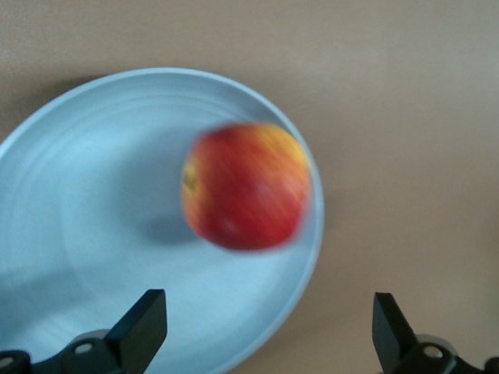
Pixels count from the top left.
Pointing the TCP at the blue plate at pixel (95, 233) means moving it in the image up.
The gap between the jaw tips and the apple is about 7 cm.
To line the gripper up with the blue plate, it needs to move 10 cm to the left.
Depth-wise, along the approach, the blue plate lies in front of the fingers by 4 cm.
